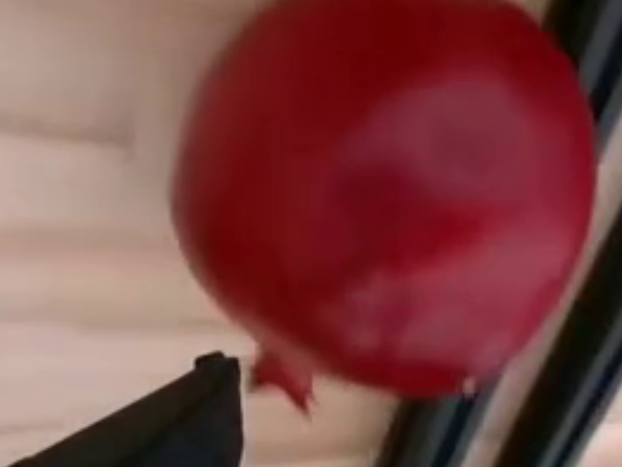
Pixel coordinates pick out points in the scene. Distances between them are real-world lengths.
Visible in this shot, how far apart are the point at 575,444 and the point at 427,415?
0.230 ft

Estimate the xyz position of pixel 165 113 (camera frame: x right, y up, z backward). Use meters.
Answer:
(-0.031, 0.027, -0.181)

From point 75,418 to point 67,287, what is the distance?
0.045 metres

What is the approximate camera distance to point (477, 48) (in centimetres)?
13.6

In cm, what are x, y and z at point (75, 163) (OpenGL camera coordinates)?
(-5.1, 1.5, -18.2)

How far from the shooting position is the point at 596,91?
0.635ft

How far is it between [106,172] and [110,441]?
4.42 inches

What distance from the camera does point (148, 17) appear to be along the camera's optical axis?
16.8 cm

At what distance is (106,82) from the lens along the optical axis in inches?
6.82

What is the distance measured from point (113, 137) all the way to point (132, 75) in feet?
0.050

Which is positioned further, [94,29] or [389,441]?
[389,441]

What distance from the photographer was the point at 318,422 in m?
0.256

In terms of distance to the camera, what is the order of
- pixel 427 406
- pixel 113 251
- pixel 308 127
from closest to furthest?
pixel 308 127, pixel 113 251, pixel 427 406

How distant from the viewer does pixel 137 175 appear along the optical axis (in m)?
0.188

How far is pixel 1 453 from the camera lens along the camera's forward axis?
0.733 feet

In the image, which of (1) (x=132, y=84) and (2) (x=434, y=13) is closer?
(2) (x=434, y=13)

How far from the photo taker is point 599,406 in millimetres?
272

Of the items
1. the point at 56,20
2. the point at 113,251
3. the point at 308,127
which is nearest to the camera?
the point at 308,127

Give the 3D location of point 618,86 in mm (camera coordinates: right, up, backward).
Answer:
(80, 38, -191)

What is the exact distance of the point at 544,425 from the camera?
0.276 m

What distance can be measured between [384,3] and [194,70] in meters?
0.052

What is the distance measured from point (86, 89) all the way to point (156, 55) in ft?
0.052

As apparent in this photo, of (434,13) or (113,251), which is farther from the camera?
(113,251)
